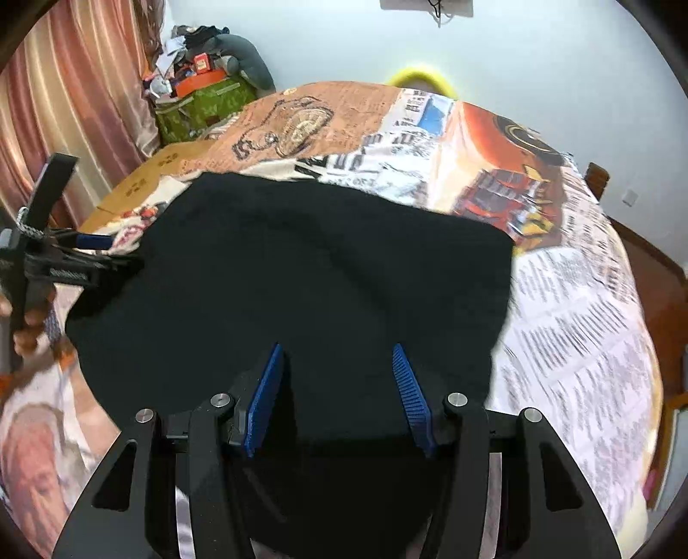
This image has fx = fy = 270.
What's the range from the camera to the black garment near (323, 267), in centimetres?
approx. 15.4 cm
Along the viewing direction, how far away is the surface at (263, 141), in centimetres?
approx. 47.7 cm
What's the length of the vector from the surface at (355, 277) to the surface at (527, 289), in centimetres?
approx. 11.6 cm
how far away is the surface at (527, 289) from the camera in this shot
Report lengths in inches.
approx. 5.6 in
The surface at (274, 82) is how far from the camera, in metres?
approx. 1.208 m
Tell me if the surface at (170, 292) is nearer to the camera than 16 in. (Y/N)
Y
